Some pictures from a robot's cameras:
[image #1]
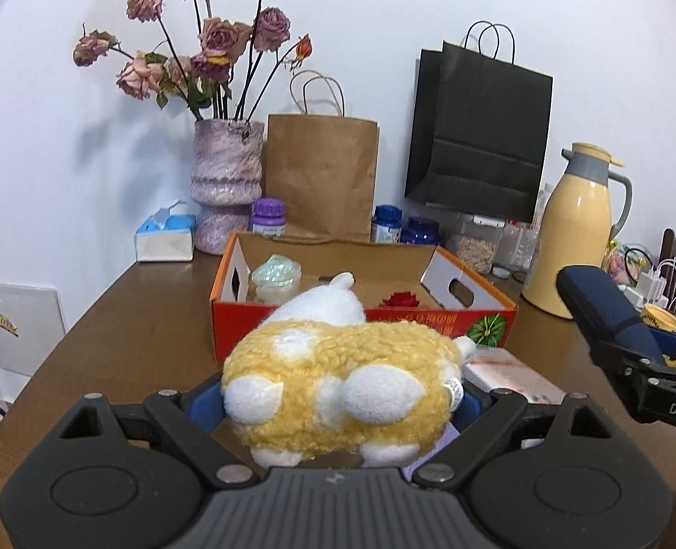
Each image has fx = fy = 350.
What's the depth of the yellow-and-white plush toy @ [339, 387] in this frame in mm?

100 mm

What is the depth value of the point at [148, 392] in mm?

257 mm

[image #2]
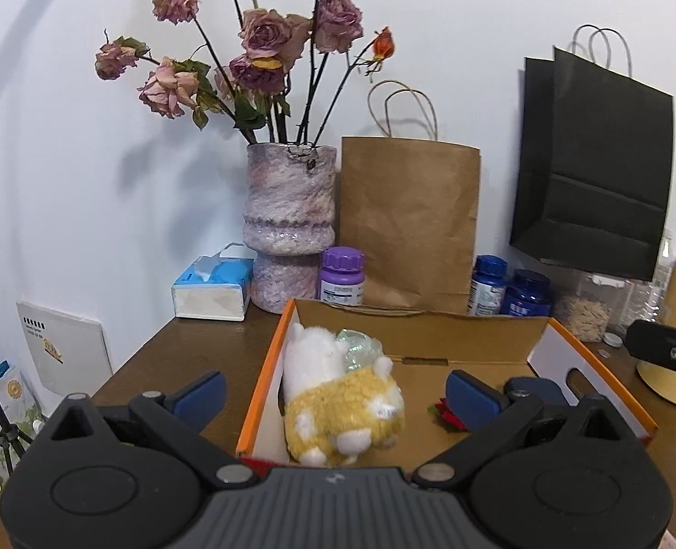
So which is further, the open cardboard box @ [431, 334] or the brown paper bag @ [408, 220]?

the brown paper bag

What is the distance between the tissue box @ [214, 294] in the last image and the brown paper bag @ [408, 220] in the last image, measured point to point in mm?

282 mm

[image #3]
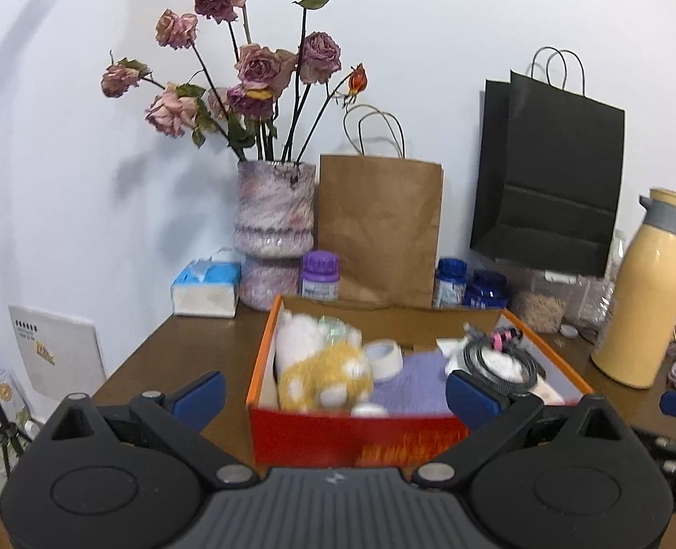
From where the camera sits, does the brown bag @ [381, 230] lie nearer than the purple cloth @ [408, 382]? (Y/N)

N

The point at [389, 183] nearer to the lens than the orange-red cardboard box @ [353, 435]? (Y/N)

N

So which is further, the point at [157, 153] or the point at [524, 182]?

the point at [157, 153]

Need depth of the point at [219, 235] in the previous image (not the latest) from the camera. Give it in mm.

583 mm

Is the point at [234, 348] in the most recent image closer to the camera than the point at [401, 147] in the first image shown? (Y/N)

Y

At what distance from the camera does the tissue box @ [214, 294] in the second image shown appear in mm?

440 mm

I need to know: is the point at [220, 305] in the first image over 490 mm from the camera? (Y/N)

N

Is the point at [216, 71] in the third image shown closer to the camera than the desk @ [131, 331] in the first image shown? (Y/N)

N

